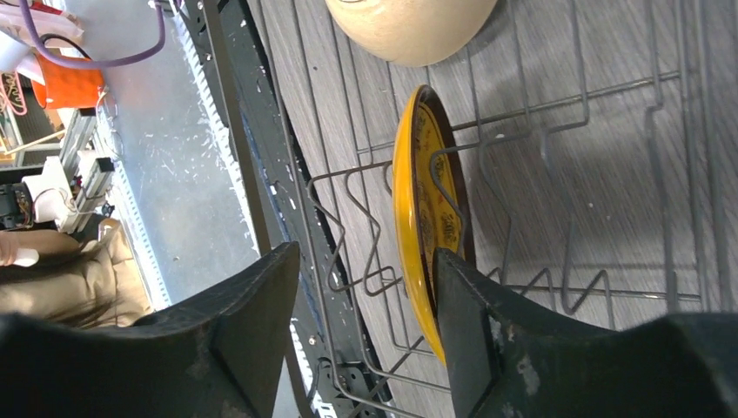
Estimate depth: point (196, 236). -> Approx. 56.4 centimetres.
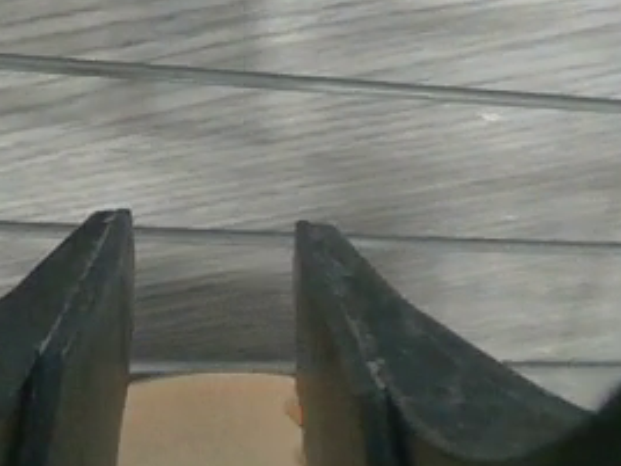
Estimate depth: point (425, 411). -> Approx. 7.7 centimetres.
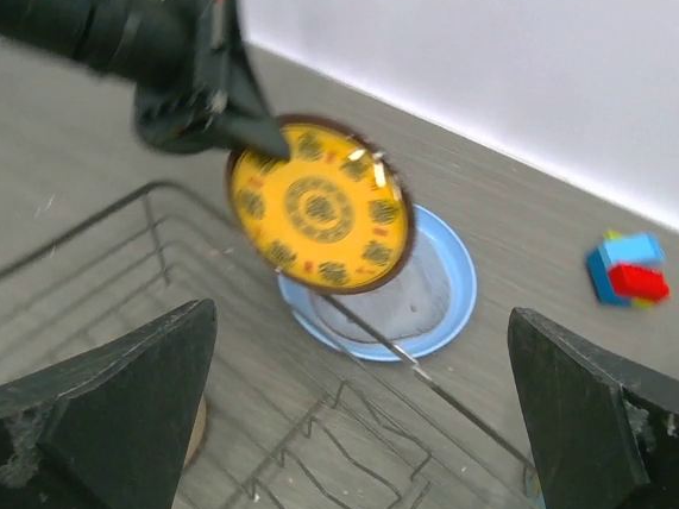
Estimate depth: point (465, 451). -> Approx. 43.9 centimetres.
